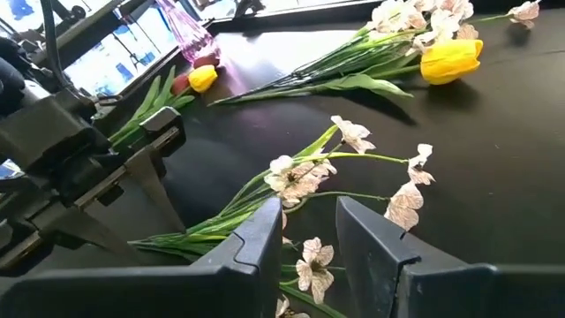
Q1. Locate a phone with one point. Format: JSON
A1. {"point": null}

